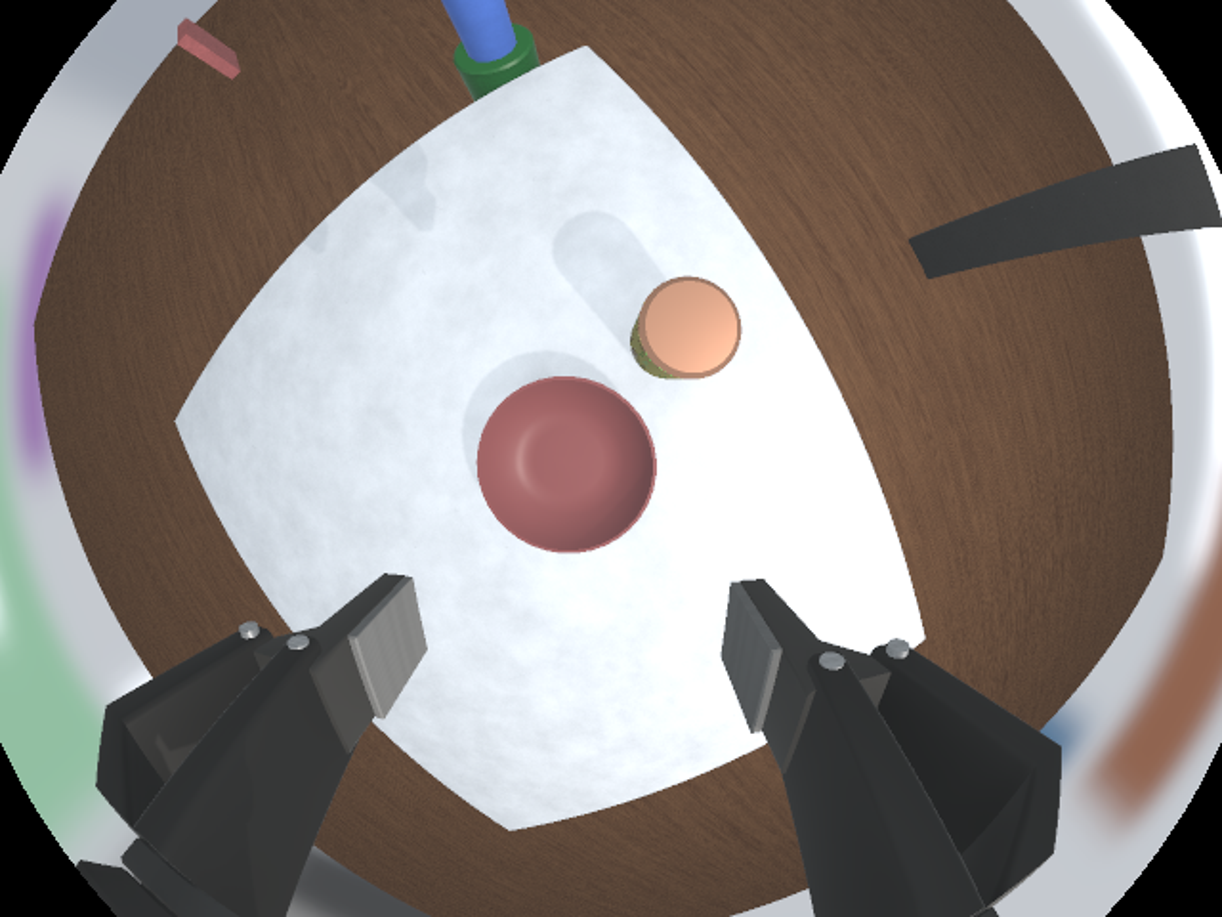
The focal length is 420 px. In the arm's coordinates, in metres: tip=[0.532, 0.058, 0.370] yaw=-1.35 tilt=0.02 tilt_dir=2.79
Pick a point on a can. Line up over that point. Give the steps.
Can: at (686, 329)
Going straight down, the gripper lands at: (599, 444)
Gap right in the picture ≈ 0.056 m
Gap up in the picture ≈ 0.091 m
Picture right, in the arm's axes = (cos(yaw), sin(yaw)) = (cos(-1.35), sin(-1.35)) = (0.219, -0.976)
Picture up, in the arm's axes = (-sin(yaw), cos(yaw)) = (0.976, 0.219)
Move = gap right × picture right + gap up × picture up = 0.056 × (0.219, -0.976) + 0.091 × (0.976, 0.219) = (0.101, -0.035) m
Goal = tip + move = (0.532, 0.058) + (0.101, -0.035) = (0.633, 0.023) m
Length of the move = √(0.101² + (-0.035)²) = 0.107 m
Lined up before the move (within 0.02 m)? 0.107 ≥ 0.02, so no
